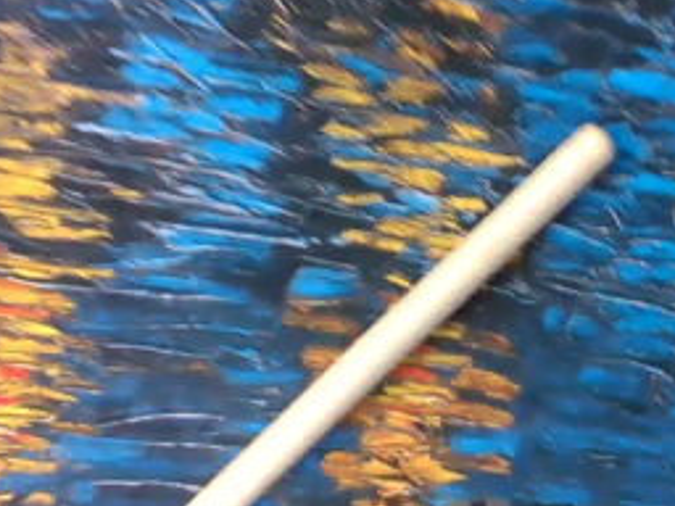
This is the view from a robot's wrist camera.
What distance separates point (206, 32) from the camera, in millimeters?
That's 402 millimeters.
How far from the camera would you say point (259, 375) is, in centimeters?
Roughly 40.8 centimeters.
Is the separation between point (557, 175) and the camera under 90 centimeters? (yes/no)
yes
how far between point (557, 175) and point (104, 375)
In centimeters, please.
I get 16.4 centimeters.
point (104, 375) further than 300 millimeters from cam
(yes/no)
yes
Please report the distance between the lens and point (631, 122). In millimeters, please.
About 396 millimeters.
